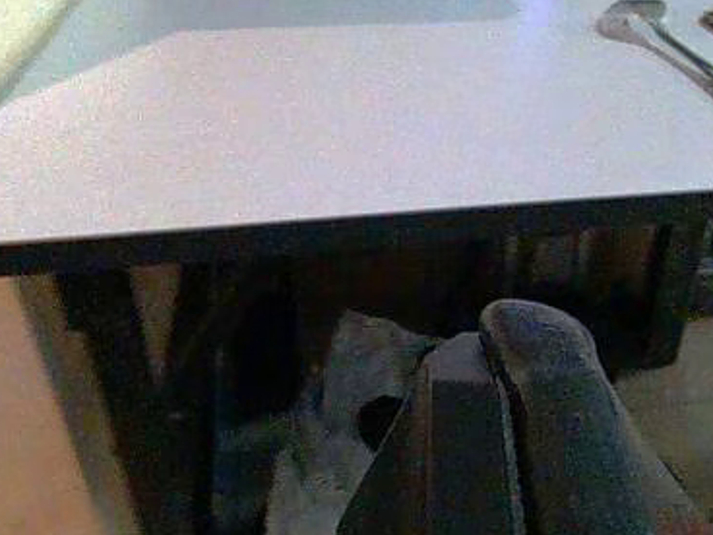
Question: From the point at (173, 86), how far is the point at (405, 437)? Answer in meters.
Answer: 0.396 metres.

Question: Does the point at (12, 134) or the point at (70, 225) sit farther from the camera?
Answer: The point at (12, 134).

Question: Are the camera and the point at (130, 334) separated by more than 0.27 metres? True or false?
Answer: True.

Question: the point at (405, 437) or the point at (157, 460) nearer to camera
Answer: The point at (405, 437).

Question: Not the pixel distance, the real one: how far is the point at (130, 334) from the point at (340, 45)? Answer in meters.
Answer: 0.223 metres.

